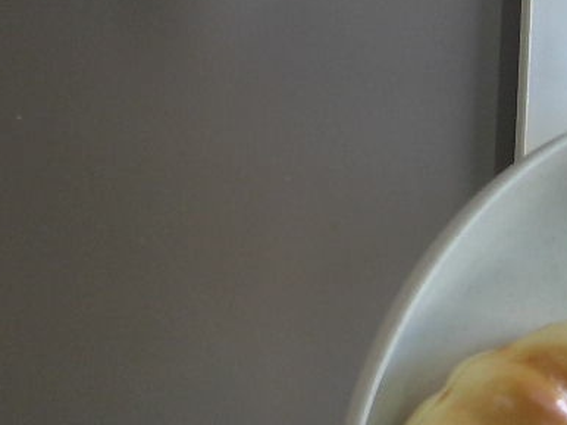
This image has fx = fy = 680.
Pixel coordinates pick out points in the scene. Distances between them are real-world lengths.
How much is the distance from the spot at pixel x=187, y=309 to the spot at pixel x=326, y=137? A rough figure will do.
That's roughly 12cm.

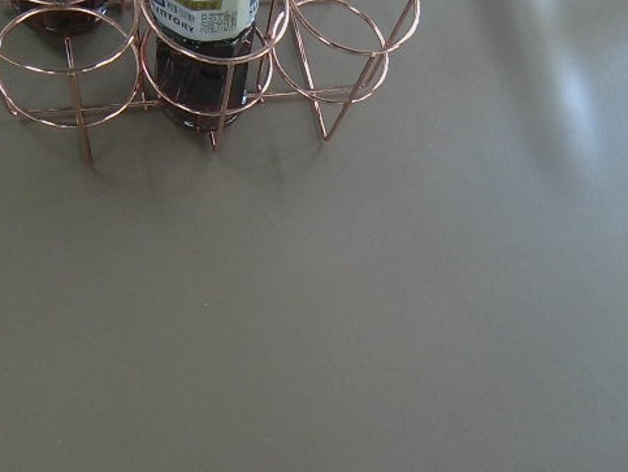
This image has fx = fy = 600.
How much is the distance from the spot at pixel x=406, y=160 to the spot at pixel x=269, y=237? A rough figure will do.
That's roughly 13cm.

